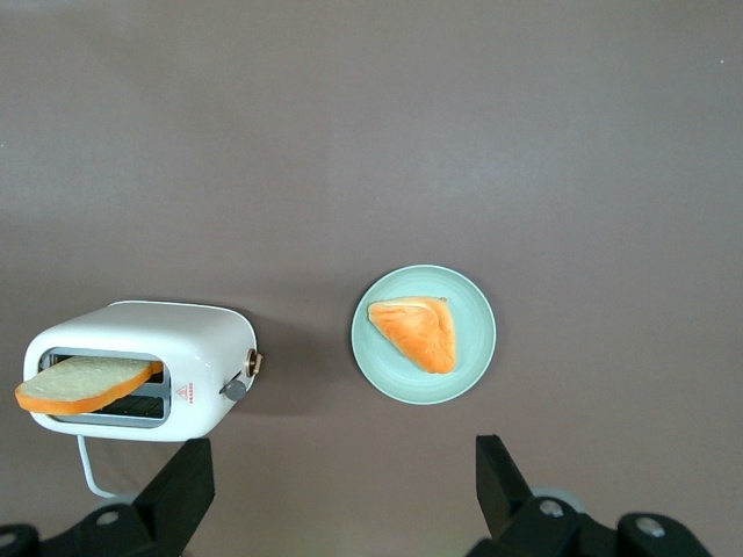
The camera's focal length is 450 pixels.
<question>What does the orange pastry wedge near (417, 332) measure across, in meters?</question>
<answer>0.100 meters</answer>
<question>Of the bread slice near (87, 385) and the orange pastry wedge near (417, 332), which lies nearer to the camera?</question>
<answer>The bread slice</answer>
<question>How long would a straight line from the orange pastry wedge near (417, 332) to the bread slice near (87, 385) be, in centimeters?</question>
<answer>37.9 centimeters</answer>
